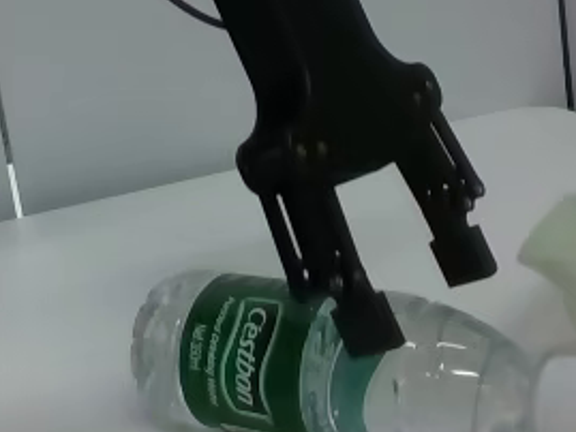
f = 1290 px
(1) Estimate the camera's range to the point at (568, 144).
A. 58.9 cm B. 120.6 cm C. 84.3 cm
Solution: C
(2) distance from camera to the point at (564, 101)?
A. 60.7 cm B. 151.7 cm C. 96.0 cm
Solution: C
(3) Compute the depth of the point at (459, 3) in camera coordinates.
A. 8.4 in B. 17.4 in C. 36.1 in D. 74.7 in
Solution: C
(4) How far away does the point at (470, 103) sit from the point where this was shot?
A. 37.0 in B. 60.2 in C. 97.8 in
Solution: A
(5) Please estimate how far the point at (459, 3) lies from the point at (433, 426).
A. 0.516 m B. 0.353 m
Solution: A
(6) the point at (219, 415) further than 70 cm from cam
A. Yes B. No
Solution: B
